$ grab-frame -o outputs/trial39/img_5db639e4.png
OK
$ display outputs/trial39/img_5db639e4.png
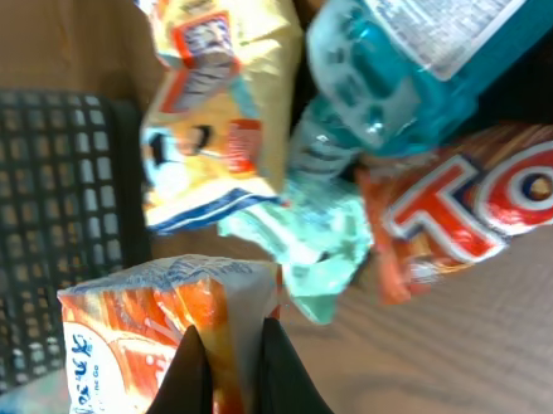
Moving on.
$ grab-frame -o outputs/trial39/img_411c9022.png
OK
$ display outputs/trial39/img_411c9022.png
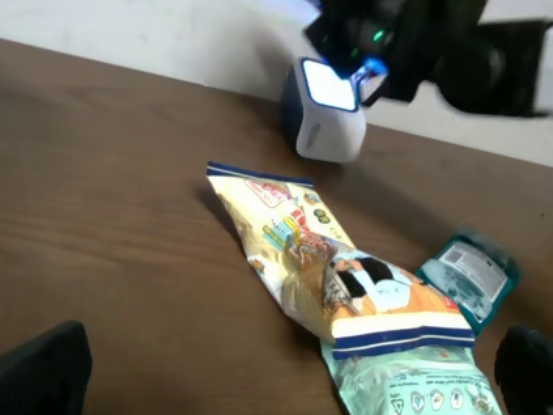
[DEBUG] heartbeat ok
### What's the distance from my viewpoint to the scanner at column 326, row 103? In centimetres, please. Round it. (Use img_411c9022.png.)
about 50 centimeters

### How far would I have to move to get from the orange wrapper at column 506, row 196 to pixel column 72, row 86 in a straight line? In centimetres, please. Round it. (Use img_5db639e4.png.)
about 90 centimeters

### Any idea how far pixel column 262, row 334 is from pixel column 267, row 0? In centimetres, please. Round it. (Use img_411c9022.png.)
about 42 centimeters

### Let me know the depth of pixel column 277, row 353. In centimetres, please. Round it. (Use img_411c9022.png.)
about 29 centimeters

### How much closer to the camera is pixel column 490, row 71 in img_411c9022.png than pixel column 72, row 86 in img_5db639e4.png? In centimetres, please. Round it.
57 centimeters

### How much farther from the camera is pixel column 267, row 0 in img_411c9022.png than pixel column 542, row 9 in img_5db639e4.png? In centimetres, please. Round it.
41 centimeters

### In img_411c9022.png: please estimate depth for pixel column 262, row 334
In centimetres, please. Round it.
about 30 centimeters

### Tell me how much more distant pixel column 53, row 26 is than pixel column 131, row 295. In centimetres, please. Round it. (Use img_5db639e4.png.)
about 70 centimeters

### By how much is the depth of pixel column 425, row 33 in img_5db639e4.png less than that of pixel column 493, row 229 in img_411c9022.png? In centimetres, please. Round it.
40 centimeters

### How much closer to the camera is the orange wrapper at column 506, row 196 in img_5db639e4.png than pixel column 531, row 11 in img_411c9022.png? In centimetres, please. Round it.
50 centimeters

